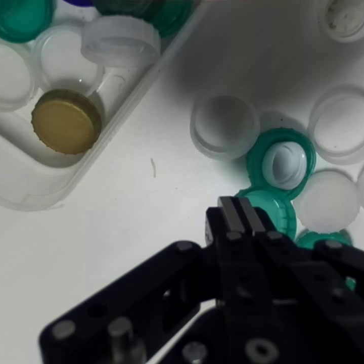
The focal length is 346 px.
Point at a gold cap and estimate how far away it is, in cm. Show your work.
Pixel: (65, 124)
Opposite edges: (36, 103), (96, 139)
Span in pixels = √((96 − 36)² + (139 − 103)²) = 70 px
True span ≈ 3.8 cm
Distance from the camera = focal length × true span / span in pixels = 346 × 3.8 / 70 = 18.8 cm
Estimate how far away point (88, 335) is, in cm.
8.2
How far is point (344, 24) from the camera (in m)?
0.184
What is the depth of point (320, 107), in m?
0.202
